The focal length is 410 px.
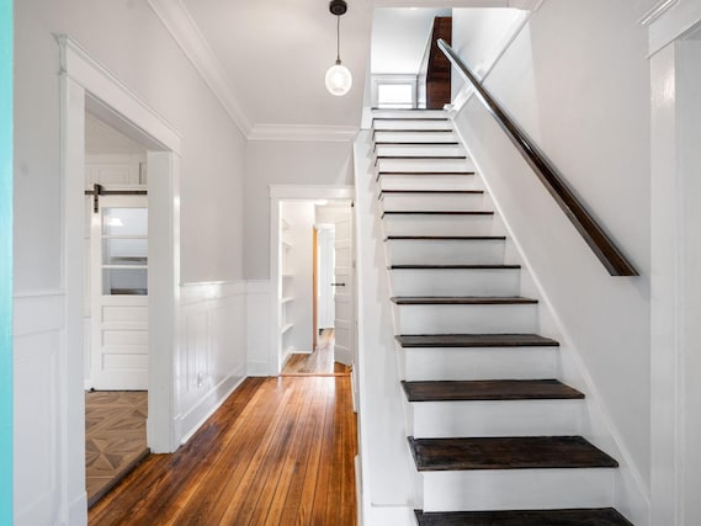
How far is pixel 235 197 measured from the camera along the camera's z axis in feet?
14.3

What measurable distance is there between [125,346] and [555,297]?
380 cm

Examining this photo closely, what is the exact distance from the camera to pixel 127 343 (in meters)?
4.00

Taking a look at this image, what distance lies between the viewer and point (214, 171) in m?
3.64

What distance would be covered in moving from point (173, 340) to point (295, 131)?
296 centimetres

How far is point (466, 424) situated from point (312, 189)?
3575 mm

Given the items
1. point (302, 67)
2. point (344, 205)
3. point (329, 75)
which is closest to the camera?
point (329, 75)

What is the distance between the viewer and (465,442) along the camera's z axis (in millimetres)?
1659

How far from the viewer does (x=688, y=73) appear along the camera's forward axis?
120 cm

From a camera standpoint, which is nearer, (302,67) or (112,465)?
(112,465)

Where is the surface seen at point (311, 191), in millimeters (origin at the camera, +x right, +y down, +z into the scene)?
(-459, -832, 4802)

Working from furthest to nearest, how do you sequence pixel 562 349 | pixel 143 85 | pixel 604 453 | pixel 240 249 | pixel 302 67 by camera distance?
pixel 240 249, pixel 302 67, pixel 143 85, pixel 562 349, pixel 604 453

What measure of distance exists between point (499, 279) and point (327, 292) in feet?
23.3

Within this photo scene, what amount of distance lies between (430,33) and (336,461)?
604 cm

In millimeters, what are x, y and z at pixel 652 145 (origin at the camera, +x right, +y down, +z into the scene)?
(961, -373, 1303)

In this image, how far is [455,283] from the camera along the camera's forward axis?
2.46 metres

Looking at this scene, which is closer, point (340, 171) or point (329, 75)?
point (329, 75)

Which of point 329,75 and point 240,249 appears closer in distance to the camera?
point 329,75

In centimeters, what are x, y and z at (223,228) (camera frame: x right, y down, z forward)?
(-120, -33, 392)

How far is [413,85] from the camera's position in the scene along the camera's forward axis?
7.78m

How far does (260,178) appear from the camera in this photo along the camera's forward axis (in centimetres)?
478

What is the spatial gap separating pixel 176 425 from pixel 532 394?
221 cm

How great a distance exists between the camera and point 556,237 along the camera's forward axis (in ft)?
6.61
